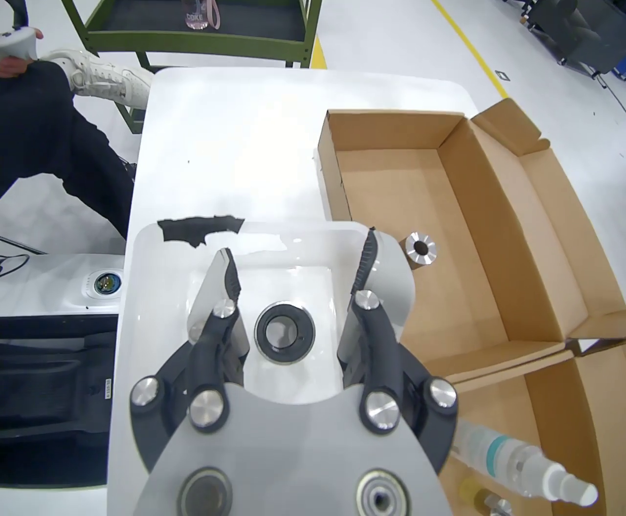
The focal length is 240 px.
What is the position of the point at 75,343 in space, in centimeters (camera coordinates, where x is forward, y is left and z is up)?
(51.6, 54.9, -23.2)

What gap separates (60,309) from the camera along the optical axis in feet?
1.40

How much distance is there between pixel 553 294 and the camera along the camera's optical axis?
0.25 meters

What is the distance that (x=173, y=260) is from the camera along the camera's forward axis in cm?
23.4

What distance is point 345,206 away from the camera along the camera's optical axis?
25.4cm

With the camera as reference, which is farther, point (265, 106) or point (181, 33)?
point (181, 33)

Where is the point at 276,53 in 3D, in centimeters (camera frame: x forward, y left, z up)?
(68.4, 9.3, 58.4)

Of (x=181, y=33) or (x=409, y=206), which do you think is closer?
(x=409, y=206)

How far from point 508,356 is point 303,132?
38.7 cm

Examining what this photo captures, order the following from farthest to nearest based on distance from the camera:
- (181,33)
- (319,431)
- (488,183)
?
(181,33) > (488,183) > (319,431)

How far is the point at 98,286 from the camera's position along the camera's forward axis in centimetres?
44.6

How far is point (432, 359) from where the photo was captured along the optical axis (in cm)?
26.3

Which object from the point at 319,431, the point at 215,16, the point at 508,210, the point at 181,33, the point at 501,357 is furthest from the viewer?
the point at 215,16

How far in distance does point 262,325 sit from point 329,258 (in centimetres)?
11.3

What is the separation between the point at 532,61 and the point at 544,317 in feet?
9.50

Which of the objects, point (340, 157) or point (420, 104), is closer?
point (340, 157)

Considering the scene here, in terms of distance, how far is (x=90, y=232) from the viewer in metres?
0.82

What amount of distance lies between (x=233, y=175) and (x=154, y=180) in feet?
0.34

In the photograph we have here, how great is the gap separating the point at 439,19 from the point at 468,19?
39.3cm

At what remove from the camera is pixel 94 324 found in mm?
471

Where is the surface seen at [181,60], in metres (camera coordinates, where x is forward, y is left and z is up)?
(1.034, 0.583, 0.860)

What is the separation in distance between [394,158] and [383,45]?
5.592 ft

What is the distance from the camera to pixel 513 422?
0.816 feet
